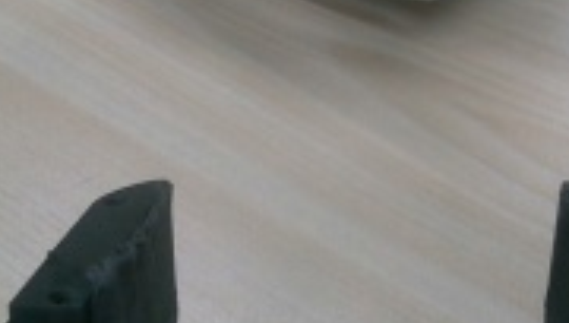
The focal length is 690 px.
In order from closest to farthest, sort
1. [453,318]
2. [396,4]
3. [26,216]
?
[453,318] < [26,216] < [396,4]

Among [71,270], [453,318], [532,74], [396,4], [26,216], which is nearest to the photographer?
[71,270]

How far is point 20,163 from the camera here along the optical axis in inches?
7.49

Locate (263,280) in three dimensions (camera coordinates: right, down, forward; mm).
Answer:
(-5, 29, 165)

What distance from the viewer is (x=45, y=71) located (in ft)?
0.702

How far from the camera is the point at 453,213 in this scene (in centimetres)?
17.5

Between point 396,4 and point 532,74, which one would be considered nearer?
point 532,74

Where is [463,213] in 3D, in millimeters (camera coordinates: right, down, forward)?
(46, 13, 175)

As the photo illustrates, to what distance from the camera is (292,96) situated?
0.203 m

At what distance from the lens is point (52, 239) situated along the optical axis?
0.174m

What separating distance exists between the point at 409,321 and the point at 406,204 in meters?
0.033

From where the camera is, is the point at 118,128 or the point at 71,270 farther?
the point at 118,128

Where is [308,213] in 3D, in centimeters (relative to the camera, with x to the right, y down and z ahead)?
(0.6, 1.3, 17.6)

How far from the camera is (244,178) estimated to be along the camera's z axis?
7.26 inches

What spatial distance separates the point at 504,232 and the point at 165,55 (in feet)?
0.376

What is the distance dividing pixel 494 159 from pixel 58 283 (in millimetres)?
140

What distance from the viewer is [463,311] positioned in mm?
158

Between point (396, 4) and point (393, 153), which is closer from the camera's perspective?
point (393, 153)

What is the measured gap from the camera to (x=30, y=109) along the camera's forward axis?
0.204 metres

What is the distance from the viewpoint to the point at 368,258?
167 mm

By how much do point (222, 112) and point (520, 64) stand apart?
9.1cm

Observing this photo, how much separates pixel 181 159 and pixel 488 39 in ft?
0.340

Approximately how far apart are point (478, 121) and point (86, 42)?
4.88 inches
